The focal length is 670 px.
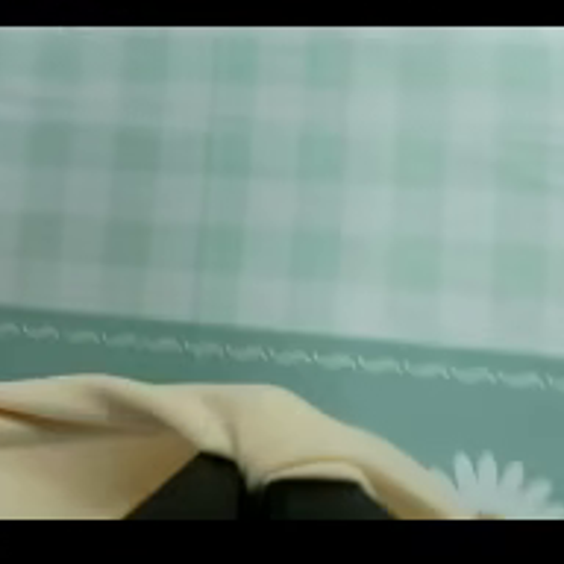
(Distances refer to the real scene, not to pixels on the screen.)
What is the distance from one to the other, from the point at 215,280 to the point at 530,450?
278 millimetres

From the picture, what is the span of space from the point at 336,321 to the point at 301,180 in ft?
0.403

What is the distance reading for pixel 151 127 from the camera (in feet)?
1.934

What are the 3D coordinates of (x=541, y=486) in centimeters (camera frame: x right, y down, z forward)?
(19.6, 15.5, 51.3)

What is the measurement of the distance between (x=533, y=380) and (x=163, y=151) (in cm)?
35.6

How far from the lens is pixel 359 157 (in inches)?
22.39

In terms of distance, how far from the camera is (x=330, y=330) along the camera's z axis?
534 millimetres

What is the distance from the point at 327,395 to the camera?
20.92 inches

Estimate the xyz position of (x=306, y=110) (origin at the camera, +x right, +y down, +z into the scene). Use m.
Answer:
(0.021, -0.147, 0.583)

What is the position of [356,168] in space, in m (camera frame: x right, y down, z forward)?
(0.062, -0.093, 0.565)

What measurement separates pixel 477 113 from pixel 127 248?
31.3 cm

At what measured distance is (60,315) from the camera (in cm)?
56.0

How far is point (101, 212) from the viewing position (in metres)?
0.577

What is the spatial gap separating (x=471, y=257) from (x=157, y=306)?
0.838ft

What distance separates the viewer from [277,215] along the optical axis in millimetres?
560

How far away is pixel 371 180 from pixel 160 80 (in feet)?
0.679

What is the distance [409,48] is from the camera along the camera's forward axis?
593mm

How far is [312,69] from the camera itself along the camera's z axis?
0.591 meters
